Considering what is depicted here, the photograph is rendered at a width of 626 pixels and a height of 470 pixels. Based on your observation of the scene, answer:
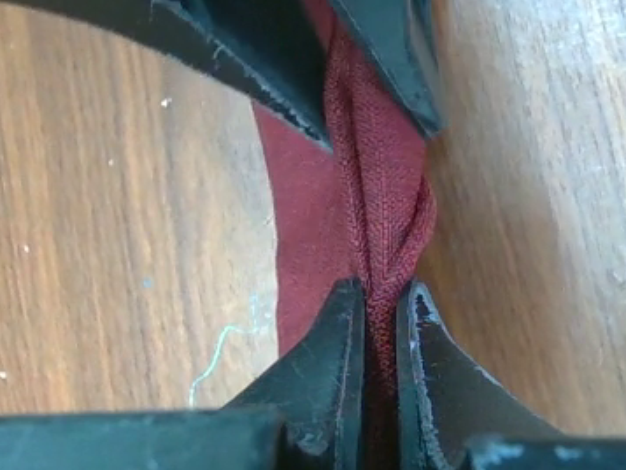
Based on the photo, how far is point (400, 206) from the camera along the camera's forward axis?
0.144 meters

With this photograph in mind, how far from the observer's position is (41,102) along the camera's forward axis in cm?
27.5

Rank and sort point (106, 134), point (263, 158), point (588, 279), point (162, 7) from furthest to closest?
point (106, 134) → point (263, 158) → point (588, 279) → point (162, 7)

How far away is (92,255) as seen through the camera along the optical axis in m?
0.266

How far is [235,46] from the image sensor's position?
138mm

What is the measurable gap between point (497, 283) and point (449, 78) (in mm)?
68

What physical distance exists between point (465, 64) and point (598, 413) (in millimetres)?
118

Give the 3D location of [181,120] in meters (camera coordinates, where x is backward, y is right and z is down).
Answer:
(-0.254, -0.047, -0.042)

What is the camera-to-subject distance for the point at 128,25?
12.6cm

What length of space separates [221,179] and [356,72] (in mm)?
102

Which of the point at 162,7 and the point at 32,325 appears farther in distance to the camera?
the point at 32,325

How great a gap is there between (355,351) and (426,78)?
0.250 ft

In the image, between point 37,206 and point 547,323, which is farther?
point 37,206

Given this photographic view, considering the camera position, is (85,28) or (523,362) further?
(85,28)

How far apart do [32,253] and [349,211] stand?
172mm

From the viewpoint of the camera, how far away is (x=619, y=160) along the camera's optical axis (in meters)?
0.203

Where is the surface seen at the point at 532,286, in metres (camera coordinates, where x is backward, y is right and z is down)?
(-0.212, 0.069, 0.016)

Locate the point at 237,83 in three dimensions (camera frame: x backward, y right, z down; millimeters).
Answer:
(-149, -16, -32)

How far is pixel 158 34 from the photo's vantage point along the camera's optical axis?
0.131 m

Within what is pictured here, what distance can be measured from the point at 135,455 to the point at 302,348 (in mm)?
72

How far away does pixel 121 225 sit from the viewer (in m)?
0.262

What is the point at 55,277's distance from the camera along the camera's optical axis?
0.889 ft

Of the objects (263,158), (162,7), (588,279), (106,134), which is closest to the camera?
(162,7)
